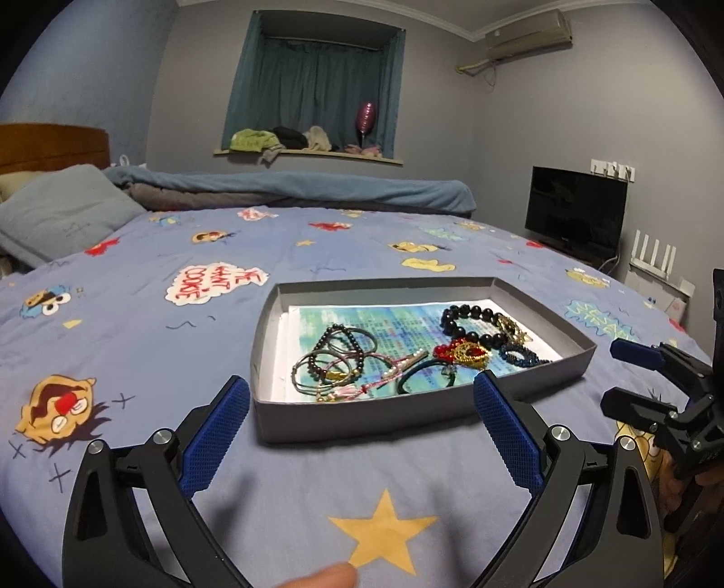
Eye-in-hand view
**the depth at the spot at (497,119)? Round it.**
1.8 m

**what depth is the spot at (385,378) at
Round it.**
0.2 m

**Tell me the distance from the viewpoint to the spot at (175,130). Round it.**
1.6 m

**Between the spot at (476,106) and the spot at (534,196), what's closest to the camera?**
the spot at (534,196)

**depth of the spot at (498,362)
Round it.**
0.2 m

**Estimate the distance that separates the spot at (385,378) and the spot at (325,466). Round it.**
0.1 m

